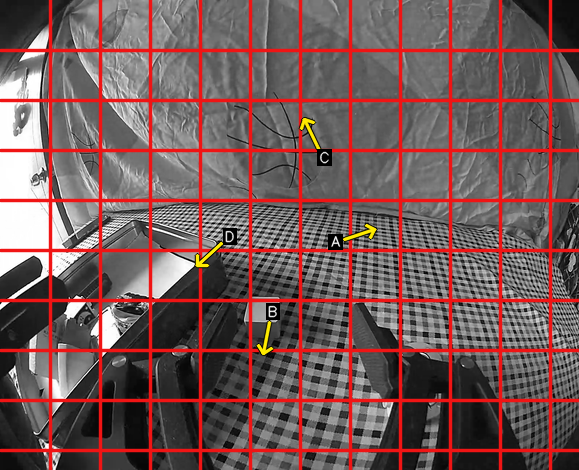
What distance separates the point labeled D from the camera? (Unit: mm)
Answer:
188
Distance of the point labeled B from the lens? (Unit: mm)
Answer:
171
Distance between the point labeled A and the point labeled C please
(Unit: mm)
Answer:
197
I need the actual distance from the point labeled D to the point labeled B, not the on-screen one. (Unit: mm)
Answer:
97
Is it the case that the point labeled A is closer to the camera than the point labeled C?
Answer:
no
